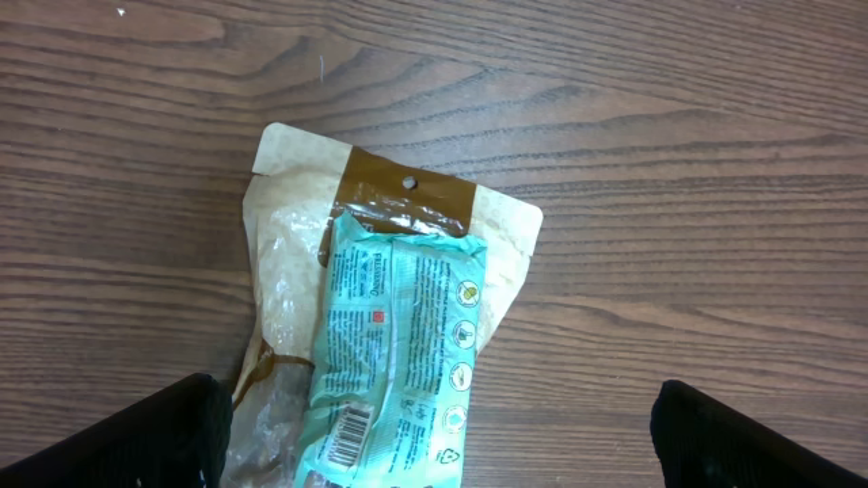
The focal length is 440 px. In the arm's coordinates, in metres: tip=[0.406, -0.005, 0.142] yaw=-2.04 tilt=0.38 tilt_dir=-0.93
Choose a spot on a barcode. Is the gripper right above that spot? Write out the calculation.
Barcode: at (350, 429)
Where the gripper would land: (391, 291)
Offset right in the image: about -0.019 m
Offset up in the image: about -0.062 m
Image right, in the arm's axes = (cos(yaw), sin(yaw)) = (cos(-2.04), sin(-2.04)) = (-0.452, -0.892)
Image up, in the arm's axes = (-sin(yaw), cos(yaw)) = (0.892, -0.452)
Move = offset right * image right + offset up * image up = -0.019 * (-0.452, -0.892) + (-0.062) * (0.892, -0.452) = (-0.047, 0.045) m
Target = tip + move = (0.406, -0.005) + (-0.047, 0.045) = (0.359, 0.040) m
Distance to move = sqrt((-0.047)^2 + 0.045^2) = 0.065 m
Lined up (within 0.02 m)? 0.065 >= 0.02, so no
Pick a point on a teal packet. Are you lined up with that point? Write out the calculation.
Teal packet: at (384, 431)
Where the gripper would land: (391, 291)
Offset right in the image: about -0.004 m
Offset up in the image: about -0.065 m
Image right, in the arm's axes = (cos(yaw), sin(yaw)) = (cos(-2.04), sin(-2.04)) = (-0.452, -0.892)
Image up, in the arm's axes = (-sin(yaw), cos(yaw)) = (0.892, -0.452)
Move = offset right * image right + offset up * image up = -0.004 * (-0.452, -0.892) + (-0.065) * (0.892, -0.452) = (-0.056, 0.033) m
Target = tip + move = (0.406, -0.005) + (-0.056, 0.033) = (0.350, 0.028) m
Distance to move = sqrt((-0.056)^2 + 0.033^2) = 0.065 m
Lined up (within 0.02 m)? 0.065 >= 0.02, so no
